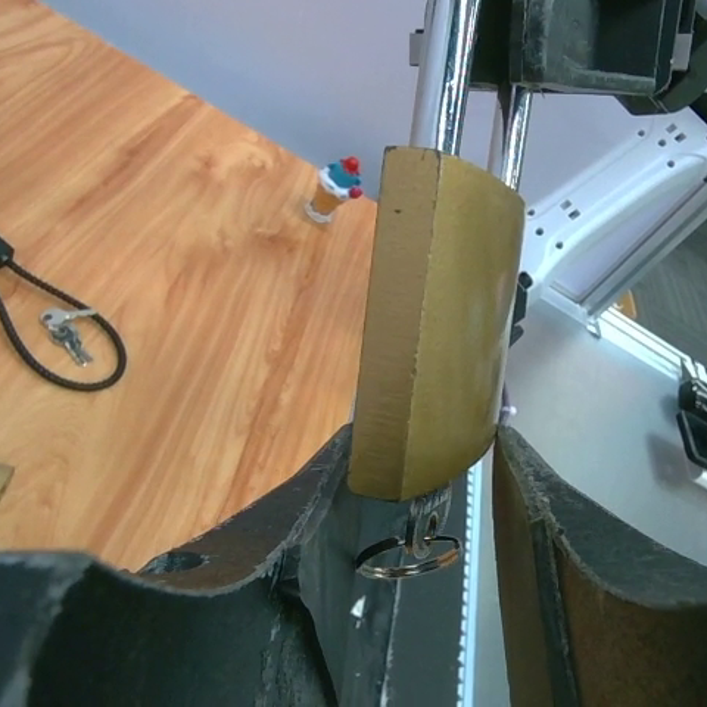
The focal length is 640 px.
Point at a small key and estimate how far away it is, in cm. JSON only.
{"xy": [65, 335], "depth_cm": 41.7}
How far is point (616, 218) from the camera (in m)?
0.492
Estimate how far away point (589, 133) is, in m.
0.735
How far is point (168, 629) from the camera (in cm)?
4.3
